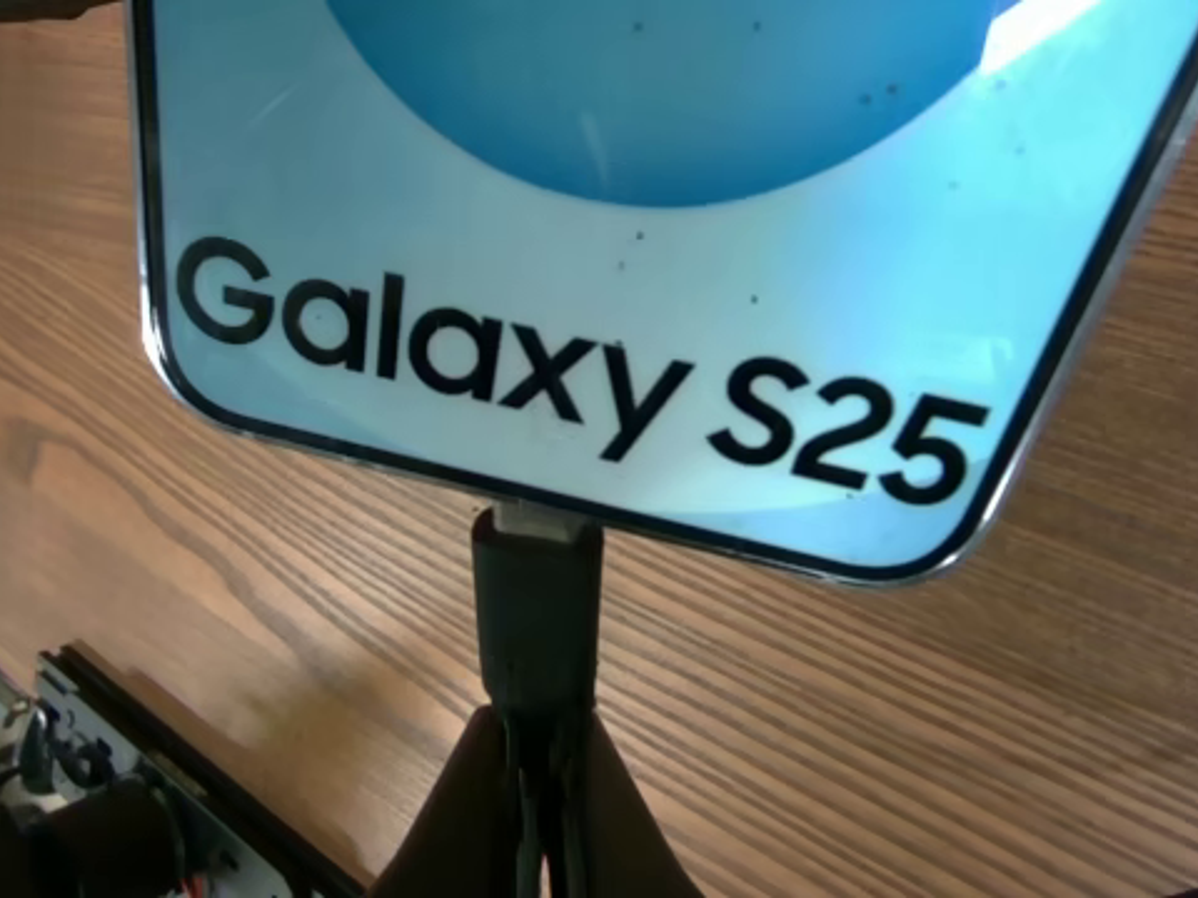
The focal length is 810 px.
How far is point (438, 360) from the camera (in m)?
0.06
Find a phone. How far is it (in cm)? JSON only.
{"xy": [650, 263], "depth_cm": 5.7}
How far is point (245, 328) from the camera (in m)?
0.07
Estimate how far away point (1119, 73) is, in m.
0.05
